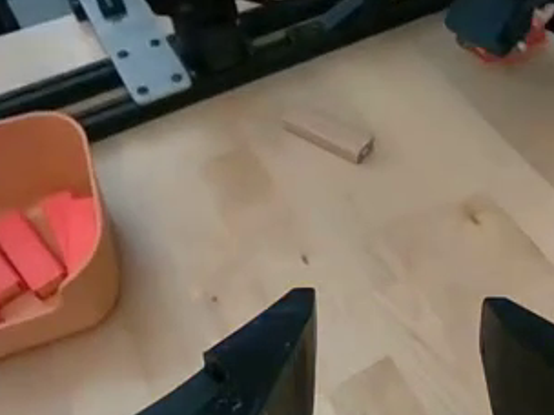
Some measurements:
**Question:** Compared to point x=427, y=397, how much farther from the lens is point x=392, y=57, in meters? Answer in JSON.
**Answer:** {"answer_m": 0.194}

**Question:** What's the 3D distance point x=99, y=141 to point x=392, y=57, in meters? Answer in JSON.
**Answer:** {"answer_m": 0.272}

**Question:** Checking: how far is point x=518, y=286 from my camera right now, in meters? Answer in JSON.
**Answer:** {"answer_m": 0.395}

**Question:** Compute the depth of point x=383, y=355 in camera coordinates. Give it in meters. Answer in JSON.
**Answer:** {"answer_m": 0.378}

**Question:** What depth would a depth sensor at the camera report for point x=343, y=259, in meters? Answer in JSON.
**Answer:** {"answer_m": 0.425}

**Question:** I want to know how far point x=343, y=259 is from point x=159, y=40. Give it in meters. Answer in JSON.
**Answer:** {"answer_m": 0.274}

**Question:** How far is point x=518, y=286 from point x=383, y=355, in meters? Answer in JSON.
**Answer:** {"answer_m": 0.109}

